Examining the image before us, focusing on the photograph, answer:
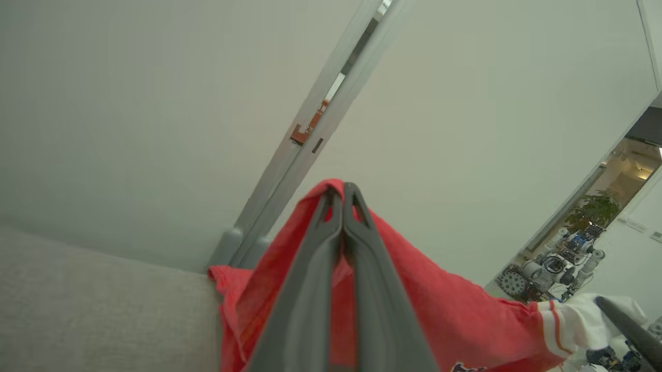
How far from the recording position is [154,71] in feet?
1.25

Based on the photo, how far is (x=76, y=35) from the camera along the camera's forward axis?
13.18 inches

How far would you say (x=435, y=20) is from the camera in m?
0.48

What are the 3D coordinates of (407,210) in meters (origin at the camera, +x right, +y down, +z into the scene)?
(0.204, 0.085, 0.672)

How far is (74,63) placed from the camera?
34.7 cm

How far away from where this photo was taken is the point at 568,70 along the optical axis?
0.63 metres

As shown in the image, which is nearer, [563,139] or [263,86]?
[263,86]

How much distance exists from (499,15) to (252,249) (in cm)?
73.9

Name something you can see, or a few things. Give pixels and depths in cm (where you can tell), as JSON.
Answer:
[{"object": "grey rail", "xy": [310, 155], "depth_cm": 52.2}, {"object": "red jersey", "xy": [439, 305]}]

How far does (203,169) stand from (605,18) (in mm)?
1030

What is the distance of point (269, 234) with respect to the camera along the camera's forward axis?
22.66 inches

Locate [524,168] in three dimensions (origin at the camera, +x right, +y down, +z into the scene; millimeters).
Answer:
(586, -29, 750)

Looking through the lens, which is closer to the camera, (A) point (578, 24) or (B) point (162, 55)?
(B) point (162, 55)

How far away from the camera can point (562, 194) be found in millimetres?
880

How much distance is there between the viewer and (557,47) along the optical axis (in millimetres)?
590

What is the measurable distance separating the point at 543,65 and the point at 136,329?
34.57 inches

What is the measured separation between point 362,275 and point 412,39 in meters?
0.53

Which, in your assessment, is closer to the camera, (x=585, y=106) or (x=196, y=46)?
(x=196, y=46)
